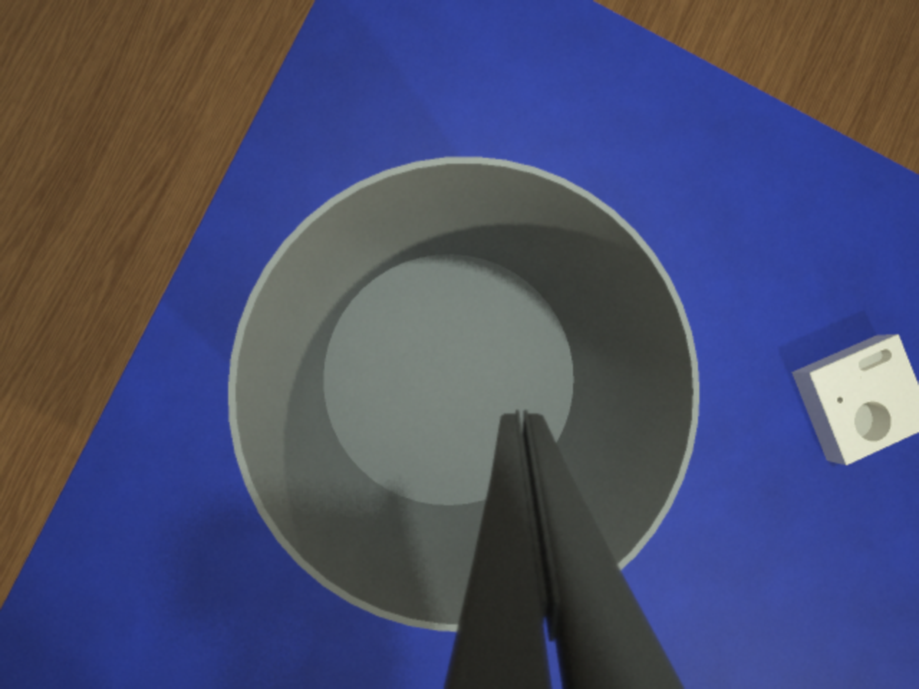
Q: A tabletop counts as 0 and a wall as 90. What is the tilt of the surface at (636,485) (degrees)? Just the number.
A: 89
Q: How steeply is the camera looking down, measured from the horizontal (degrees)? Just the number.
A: 85
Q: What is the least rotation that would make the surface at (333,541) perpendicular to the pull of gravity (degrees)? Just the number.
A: 89
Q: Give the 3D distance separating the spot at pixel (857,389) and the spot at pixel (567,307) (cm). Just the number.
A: 21
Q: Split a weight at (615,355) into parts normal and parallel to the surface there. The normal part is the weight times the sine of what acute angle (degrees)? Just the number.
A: 4
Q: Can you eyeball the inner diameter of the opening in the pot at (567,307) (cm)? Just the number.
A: 18
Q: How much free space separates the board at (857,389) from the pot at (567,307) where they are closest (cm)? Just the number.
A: 15
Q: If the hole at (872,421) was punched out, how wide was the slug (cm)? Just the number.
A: 3
